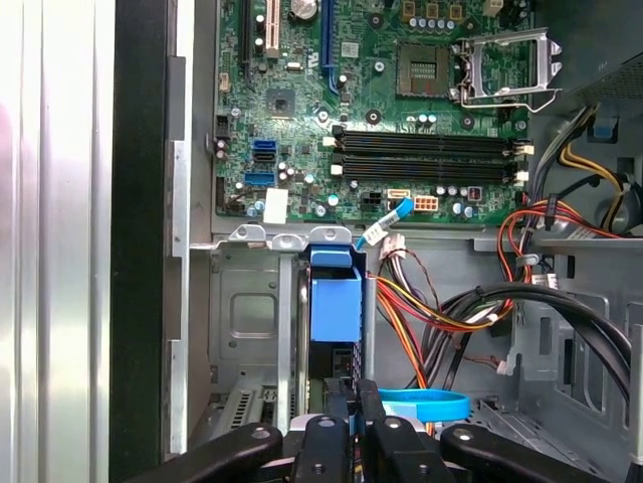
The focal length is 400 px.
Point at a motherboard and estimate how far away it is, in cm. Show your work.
Pixel: (345, 115)
Edges: (216, 108), (529, 112)
Size in pixels = sqrt((529 - 216)^2 + (112 - 108)^2) = 313 px
Physical size: about 24.5 cm
Depth = focal length * physical size / size in pixels = 400 * 24.5 / 313 = 31.3 cm
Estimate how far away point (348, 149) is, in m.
0.299
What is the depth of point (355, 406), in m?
0.139
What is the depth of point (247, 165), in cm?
30.2
